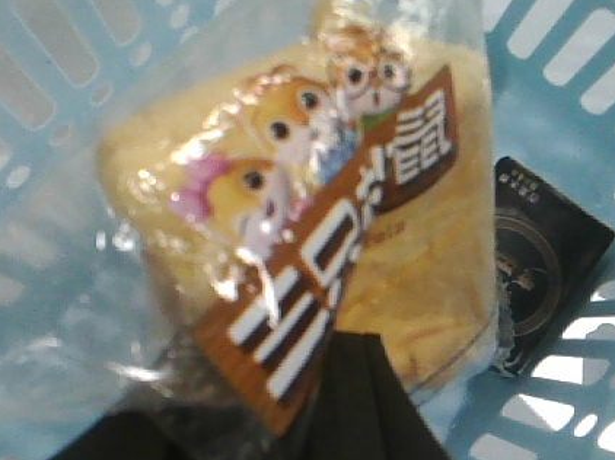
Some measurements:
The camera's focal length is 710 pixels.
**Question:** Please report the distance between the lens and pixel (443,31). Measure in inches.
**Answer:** ~5.4 inches

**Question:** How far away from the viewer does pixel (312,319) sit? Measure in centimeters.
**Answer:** ~9.9 centimeters

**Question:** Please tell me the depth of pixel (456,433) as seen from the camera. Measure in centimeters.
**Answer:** ~27.8 centimeters

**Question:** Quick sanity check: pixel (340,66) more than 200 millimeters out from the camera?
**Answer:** no

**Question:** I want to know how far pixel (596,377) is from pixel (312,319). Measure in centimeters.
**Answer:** ~16.1 centimeters

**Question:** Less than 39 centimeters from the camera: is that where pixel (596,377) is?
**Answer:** yes

